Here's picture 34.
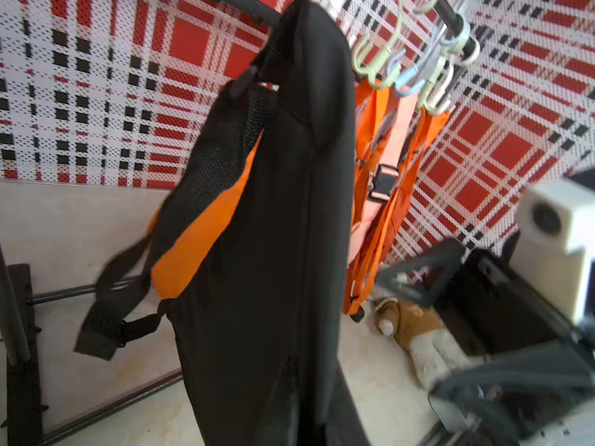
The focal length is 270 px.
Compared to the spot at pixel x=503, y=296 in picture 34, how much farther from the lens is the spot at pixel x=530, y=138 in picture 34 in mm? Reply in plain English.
Looks like 454 mm.
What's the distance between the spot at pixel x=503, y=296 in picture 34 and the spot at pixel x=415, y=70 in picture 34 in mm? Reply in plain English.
That's roughly 359 mm.
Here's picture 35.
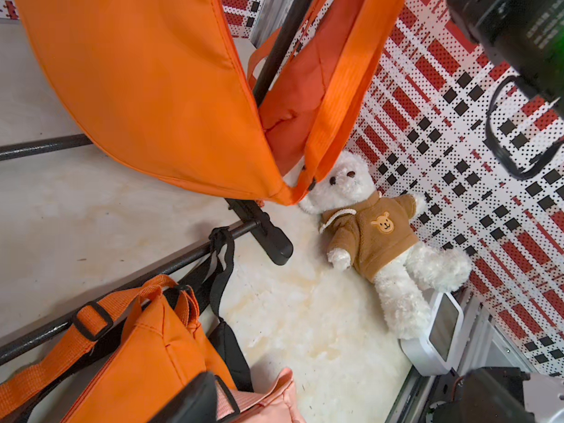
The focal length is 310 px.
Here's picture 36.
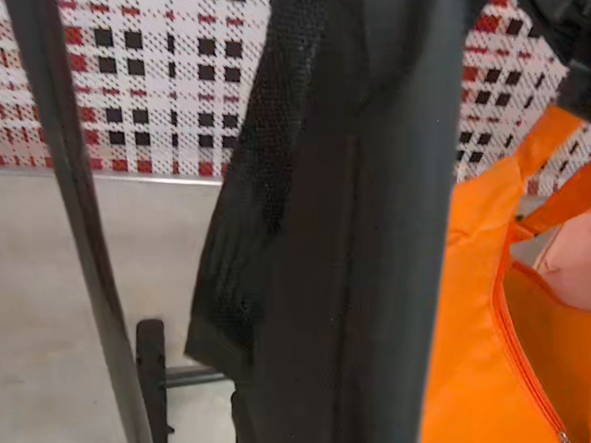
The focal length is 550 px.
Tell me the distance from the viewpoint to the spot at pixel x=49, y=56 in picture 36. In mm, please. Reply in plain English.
It's roughly 183 mm from the lens.
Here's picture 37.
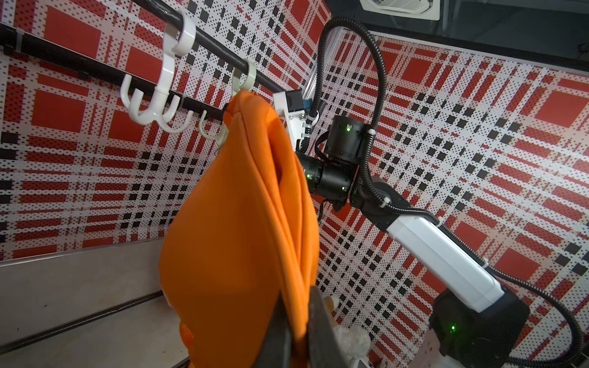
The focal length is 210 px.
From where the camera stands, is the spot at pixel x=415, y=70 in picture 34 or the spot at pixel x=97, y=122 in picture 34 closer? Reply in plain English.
The spot at pixel x=415, y=70 in picture 34 is in front.
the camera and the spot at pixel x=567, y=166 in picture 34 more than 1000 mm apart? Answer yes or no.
No.
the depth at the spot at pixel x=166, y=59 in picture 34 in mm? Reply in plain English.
Depth: 552 mm.
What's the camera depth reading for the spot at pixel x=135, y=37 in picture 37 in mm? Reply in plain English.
441 mm from the camera.
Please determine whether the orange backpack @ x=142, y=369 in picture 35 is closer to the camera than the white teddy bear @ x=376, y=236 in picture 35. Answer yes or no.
Yes.
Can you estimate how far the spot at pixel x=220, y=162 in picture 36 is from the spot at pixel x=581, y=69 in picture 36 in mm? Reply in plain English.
It comes to 635 mm.
